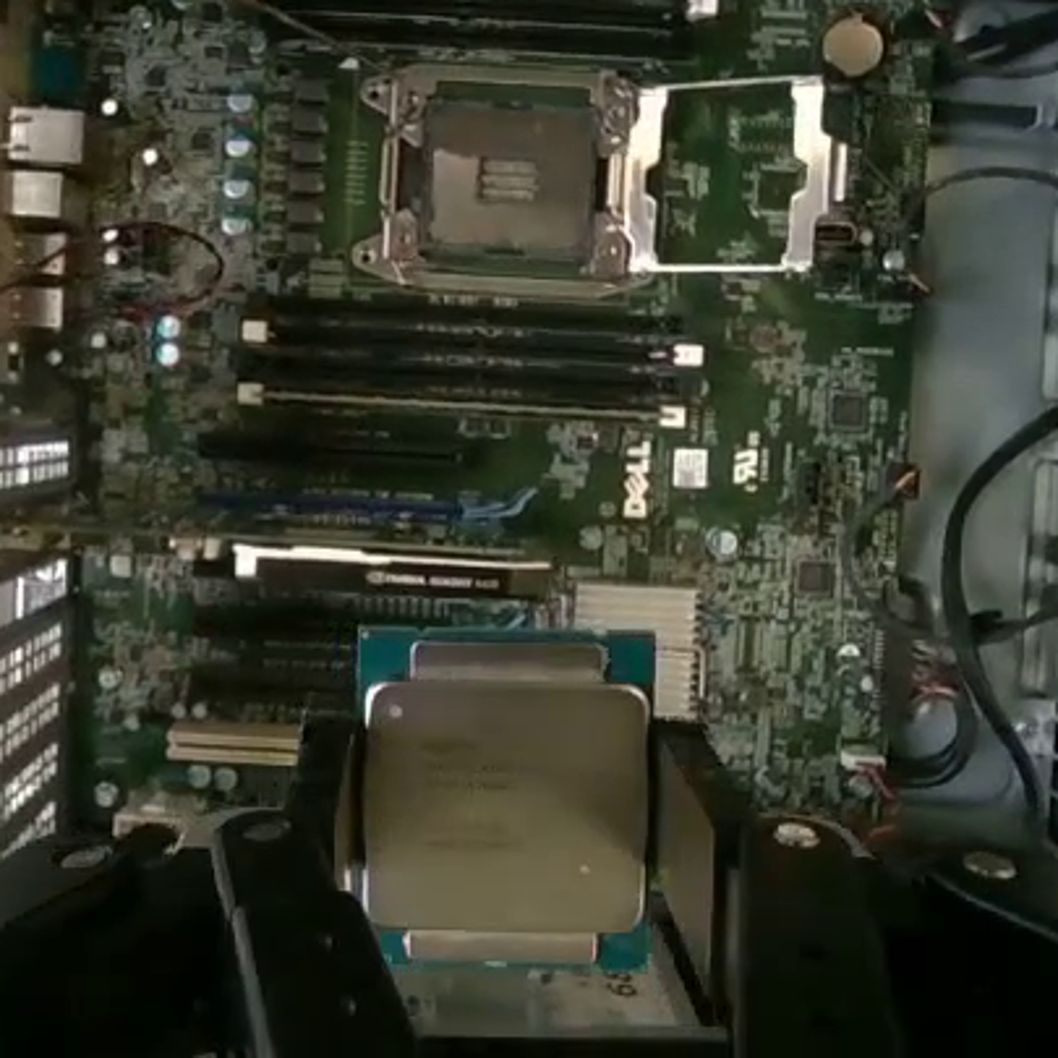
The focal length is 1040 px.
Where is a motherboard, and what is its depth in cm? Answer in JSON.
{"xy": [502, 299], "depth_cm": 35.6}
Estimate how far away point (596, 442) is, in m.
0.359
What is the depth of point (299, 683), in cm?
36.0
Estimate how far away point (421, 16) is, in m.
0.352
